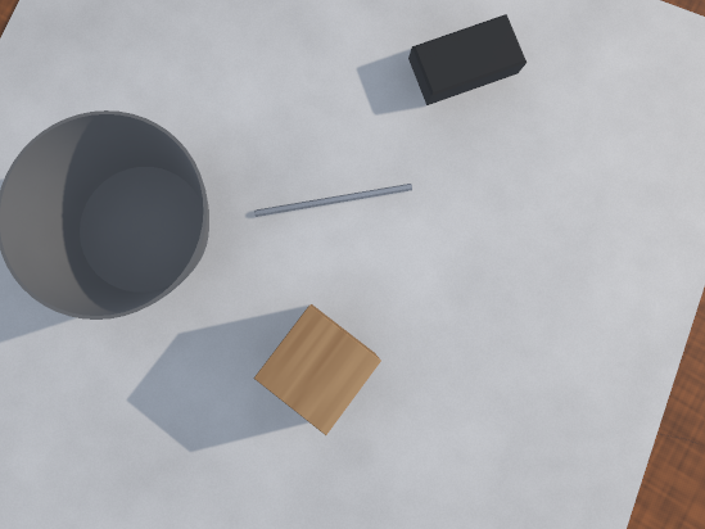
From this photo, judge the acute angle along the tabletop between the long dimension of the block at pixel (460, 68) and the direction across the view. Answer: approximately 20 degrees
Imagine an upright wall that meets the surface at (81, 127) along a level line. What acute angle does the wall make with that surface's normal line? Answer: approximately 82 degrees
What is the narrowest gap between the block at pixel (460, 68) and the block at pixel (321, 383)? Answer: approximately 11.0 cm
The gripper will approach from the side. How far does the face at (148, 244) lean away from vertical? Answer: approximately 90 degrees
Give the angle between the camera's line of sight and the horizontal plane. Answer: approximately 86 degrees
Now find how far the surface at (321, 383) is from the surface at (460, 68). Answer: approximately 15.4 cm
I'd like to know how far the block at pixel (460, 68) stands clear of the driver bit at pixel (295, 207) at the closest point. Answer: approximately 3.9 cm
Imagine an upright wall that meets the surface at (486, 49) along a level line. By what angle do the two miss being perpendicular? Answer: approximately 0 degrees
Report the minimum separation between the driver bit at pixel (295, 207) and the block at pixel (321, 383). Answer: approximately 4.5 cm
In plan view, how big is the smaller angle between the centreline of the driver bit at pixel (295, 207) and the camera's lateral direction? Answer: approximately 10 degrees
